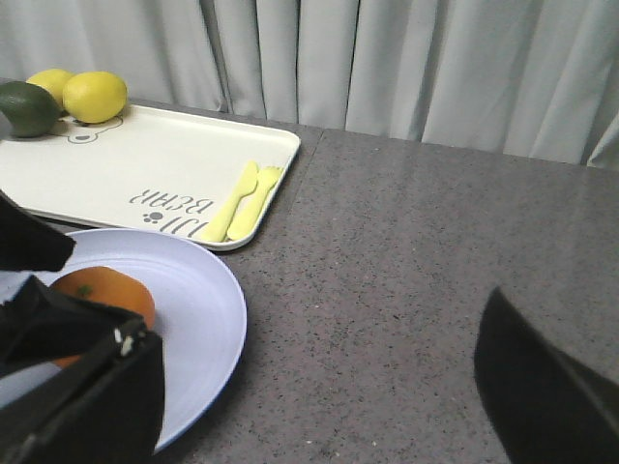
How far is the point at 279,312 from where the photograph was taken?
1.303 feet

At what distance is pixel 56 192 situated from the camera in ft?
1.670

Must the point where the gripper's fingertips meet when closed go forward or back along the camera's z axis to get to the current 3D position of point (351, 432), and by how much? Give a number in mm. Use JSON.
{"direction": "forward", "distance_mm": 199}

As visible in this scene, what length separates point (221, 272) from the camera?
38.9cm

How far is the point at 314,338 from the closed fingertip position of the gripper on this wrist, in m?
0.268

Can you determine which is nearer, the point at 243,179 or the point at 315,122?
the point at 243,179

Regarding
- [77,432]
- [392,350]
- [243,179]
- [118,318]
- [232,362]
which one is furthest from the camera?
[243,179]

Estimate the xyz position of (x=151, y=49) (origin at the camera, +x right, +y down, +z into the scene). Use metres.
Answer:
(-0.225, -0.249, 0.697)

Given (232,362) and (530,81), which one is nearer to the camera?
(232,362)

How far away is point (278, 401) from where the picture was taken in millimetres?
331

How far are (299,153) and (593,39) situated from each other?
377mm

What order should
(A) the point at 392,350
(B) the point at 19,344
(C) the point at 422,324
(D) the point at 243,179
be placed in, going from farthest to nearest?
(D) the point at 243,179 → (C) the point at 422,324 → (A) the point at 392,350 → (B) the point at 19,344

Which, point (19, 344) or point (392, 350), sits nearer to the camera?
point (19, 344)

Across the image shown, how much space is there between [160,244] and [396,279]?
0.215 meters

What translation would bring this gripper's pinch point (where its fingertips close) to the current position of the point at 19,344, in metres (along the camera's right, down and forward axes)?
(-0.134, 0.025, 0.104)

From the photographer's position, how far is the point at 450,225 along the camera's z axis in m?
0.519

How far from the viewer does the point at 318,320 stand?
0.393m

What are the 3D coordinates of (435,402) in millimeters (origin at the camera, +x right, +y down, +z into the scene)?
(91, 128, 339)

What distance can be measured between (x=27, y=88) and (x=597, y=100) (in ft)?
2.311

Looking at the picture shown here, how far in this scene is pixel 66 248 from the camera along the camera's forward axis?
274 millimetres

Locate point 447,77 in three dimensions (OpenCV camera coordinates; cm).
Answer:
(18.6, -18.8, 63.1)

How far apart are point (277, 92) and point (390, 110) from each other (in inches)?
6.50

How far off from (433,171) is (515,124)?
14.7 cm

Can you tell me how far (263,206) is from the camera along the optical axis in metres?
0.509

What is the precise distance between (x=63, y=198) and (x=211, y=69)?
28.9 cm

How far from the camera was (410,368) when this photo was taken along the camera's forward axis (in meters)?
0.360

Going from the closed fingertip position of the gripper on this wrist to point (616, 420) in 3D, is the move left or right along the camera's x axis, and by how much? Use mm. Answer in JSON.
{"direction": "right", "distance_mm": 42}
